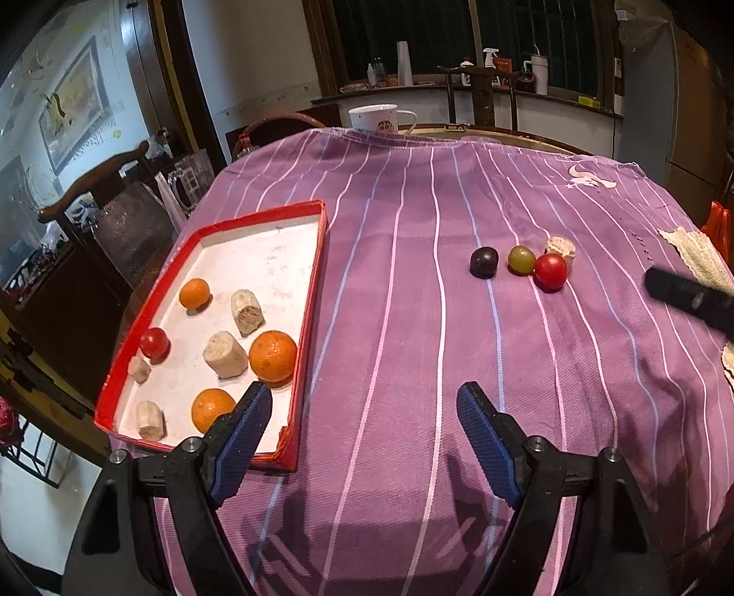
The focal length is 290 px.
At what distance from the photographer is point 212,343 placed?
188 millimetres

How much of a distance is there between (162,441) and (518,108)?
1.878m

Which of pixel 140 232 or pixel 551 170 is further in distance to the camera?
pixel 140 232

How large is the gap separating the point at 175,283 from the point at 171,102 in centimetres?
148.9

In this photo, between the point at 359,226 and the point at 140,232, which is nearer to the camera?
the point at 359,226

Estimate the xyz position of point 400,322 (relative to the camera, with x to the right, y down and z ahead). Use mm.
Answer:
(26, 19, 219)

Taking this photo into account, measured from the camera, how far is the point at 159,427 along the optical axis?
0.524 ft

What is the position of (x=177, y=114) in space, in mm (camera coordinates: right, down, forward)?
(-1028, -1016, 1057)

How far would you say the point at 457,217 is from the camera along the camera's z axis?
0.316 metres

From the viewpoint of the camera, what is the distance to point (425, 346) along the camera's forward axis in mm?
201

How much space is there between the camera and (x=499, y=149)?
1.635 feet

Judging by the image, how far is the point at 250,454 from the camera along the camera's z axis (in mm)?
84

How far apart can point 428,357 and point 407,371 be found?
0.73 inches

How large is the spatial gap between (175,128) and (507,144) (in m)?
1.581

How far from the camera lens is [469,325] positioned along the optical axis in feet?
0.681

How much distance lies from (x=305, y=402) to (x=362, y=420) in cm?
4.2

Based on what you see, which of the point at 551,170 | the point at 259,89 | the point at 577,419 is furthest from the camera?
the point at 259,89

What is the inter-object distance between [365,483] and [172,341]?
0.761ft

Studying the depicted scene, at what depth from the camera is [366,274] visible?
0.265 meters

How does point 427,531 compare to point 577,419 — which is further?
point 577,419

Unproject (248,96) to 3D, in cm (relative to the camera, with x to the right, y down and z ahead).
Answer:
(-74.9, -129.9, 137.6)

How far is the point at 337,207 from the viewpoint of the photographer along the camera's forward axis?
14.31 inches

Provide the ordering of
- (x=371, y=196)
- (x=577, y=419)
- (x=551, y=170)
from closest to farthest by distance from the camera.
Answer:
(x=577, y=419), (x=371, y=196), (x=551, y=170)
